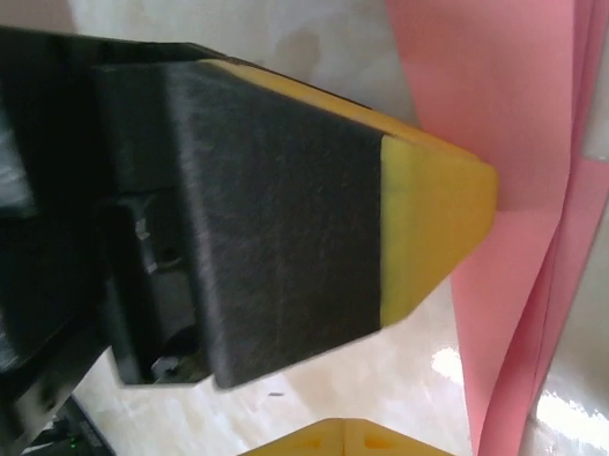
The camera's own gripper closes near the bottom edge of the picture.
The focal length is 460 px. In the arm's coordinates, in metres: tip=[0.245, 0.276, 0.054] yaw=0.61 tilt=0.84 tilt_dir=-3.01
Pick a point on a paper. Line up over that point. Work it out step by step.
Paper: at (498, 70)
Going straight down, the gripper lands at: (459, 385)
Error right in the image ≈ 0.010 m
Error up in the image ≈ 0.079 m
Image right, in the arm's axes = (cos(yaw), sin(yaw)) = (cos(0.61), sin(0.61)) = (0.820, 0.573)
Image up, in the arm's axes = (-sin(yaw), cos(yaw)) = (-0.573, 0.820)
Move = error right × image right + error up × image up = 0.010 × (0.820, 0.573) + 0.079 × (-0.573, 0.820) = (-0.037, 0.071) m
Target = tip + move = (0.245, 0.276) + (-0.037, 0.071) = (0.208, 0.347) m
Distance to move = √((-0.037)² + 0.071²) = 0.080 m
Lined up before moving (within 0.02 m)? 0.080 ≥ 0.02, so no
